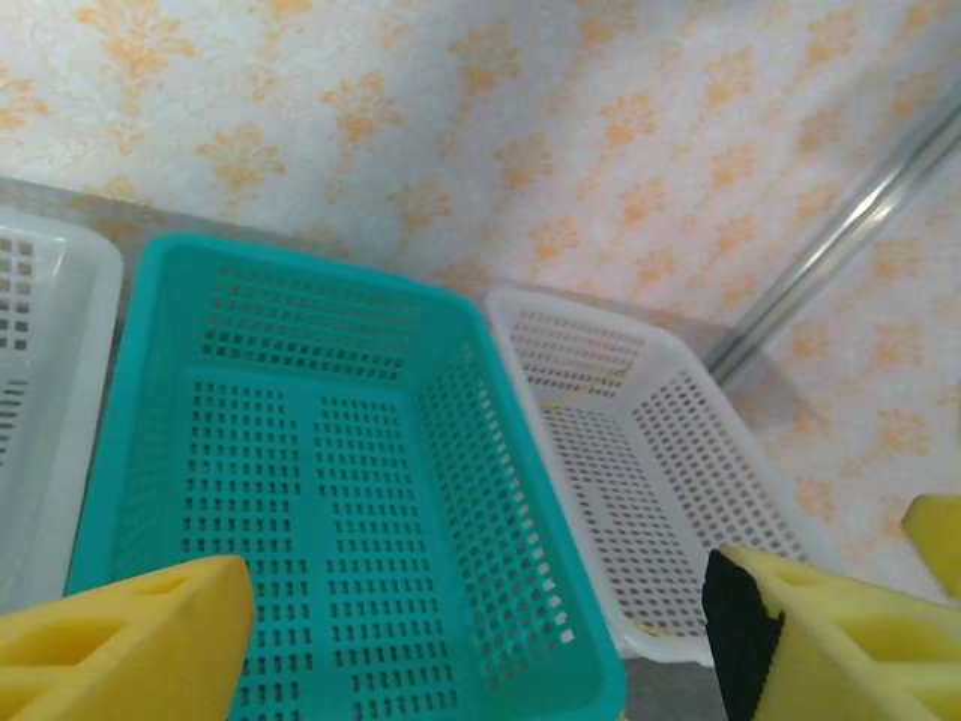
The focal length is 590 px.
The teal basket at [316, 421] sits 16.1 inches from the gripper's fingertips.
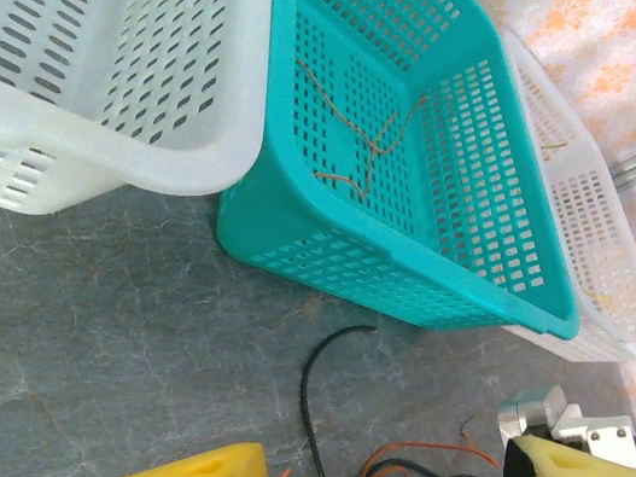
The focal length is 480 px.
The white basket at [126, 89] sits 8.0 inches from the gripper's fingertips.
